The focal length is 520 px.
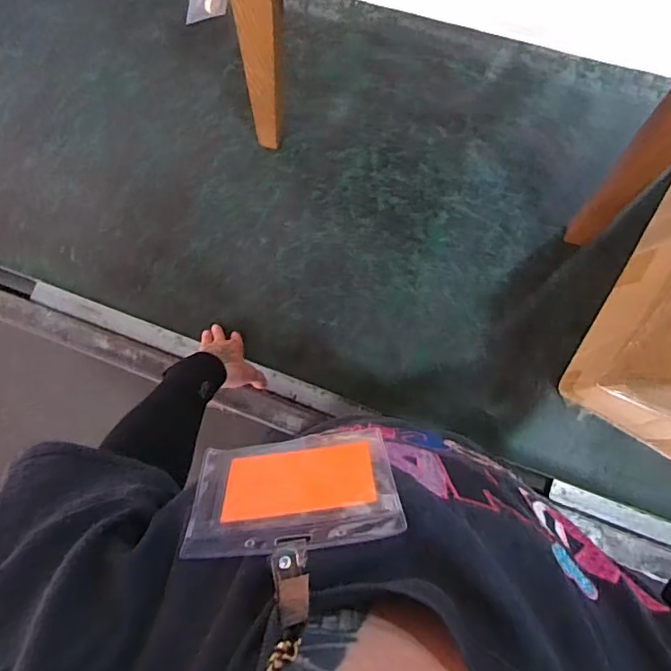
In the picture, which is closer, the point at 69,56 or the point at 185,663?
the point at 185,663

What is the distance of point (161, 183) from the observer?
86.0cm

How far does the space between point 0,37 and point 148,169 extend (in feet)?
1.270

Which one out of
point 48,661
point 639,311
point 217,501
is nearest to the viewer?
point 48,661

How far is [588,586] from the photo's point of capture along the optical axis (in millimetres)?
268

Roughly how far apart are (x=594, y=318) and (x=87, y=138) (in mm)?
863

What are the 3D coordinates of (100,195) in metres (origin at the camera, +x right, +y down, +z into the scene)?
(-0.389, -0.233, 0.868)

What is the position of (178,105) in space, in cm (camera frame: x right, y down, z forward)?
(-25.8, -38.0, 86.4)

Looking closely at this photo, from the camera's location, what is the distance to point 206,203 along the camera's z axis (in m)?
0.849

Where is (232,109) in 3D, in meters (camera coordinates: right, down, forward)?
(-0.170, -0.372, 0.864)

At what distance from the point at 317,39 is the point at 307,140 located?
0.187 metres

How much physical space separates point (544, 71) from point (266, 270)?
53.6 cm

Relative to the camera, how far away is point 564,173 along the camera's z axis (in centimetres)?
80.7

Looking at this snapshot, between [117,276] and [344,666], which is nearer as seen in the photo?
[344,666]

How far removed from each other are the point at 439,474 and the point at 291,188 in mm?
642

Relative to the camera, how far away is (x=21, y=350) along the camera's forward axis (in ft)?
4.984

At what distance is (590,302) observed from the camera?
77.6 cm

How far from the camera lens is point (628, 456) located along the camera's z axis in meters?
0.728

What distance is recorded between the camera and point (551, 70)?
2.690 feet

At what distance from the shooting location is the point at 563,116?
32.02 inches

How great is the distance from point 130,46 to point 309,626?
964 millimetres

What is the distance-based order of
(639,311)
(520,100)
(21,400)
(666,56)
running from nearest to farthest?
1. (666,56)
2. (639,311)
3. (520,100)
4. (21,400)

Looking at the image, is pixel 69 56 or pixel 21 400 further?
pixel 21 400
